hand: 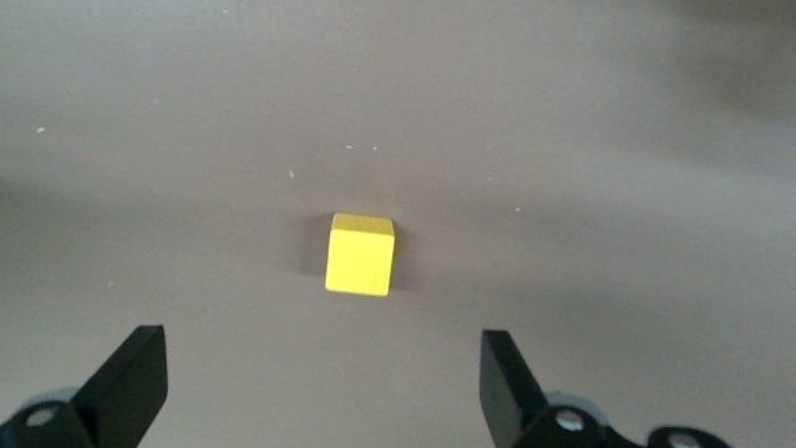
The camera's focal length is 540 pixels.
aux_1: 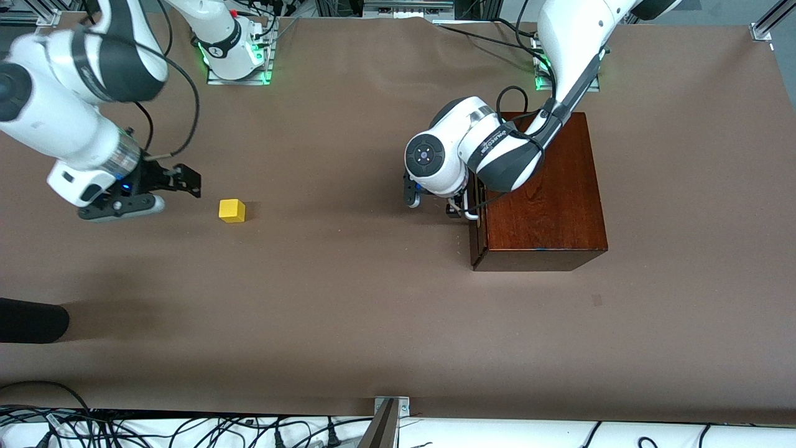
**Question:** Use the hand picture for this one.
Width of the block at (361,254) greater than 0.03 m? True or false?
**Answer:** true

